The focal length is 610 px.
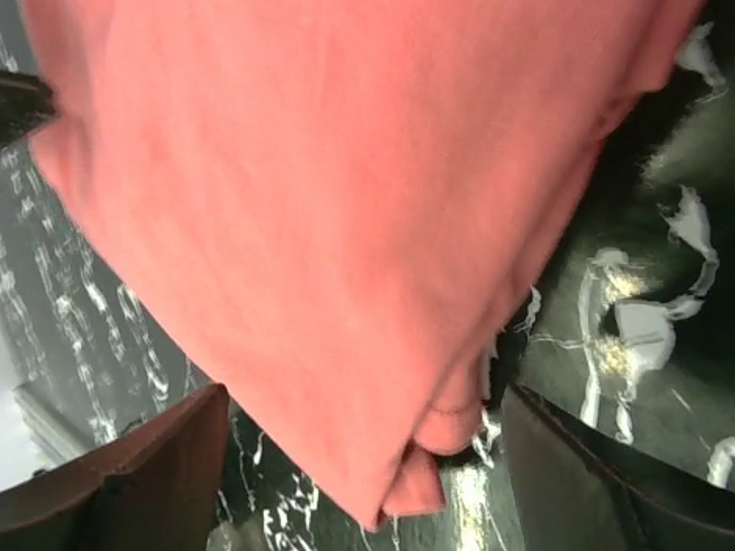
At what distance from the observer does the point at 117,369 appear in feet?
1.428

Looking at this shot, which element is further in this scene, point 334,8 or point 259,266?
point 259,266

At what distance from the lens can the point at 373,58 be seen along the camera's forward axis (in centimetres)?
13.6

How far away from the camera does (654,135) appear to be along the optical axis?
0.432 ft

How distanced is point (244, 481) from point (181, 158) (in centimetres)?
20.6

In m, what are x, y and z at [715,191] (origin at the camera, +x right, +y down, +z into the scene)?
(0.072, -0.017, 0.126)

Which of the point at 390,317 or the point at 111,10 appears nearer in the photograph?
the point at 390,317

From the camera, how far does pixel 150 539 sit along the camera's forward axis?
0.315 ft

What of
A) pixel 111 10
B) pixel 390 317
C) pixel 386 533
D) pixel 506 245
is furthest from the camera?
pixel 386 533

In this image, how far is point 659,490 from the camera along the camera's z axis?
8.1 cm

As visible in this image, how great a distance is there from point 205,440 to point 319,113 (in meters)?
0.083

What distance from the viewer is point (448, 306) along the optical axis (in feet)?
0.485

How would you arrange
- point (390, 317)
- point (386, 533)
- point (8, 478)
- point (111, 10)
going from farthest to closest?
point (8, 478)
point (386, 533)
point (111, 10)
point (390, 317)

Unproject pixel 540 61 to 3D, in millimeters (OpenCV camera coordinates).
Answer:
(32, -39, 114)

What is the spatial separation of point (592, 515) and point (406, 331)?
0.075m

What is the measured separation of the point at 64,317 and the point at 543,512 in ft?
1.523

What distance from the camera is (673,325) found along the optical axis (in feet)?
0.462

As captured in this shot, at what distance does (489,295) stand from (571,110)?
4.5 cm

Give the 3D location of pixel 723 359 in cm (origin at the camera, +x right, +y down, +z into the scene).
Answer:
(8.0, 1.9, 13.5)

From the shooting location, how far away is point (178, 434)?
110 millimetres

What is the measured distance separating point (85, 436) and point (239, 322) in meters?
0.444

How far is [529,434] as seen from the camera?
0.125m

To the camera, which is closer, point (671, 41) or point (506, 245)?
point (671, 41)
